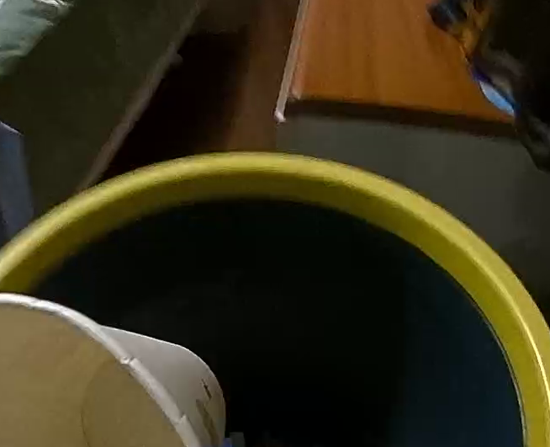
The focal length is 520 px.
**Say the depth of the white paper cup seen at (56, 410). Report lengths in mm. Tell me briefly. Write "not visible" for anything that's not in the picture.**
Looks like 141 mm.

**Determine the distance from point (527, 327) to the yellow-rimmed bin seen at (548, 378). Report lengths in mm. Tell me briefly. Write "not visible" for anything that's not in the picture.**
Approximately 21 mm.

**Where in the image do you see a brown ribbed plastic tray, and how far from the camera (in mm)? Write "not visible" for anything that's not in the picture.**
not visible

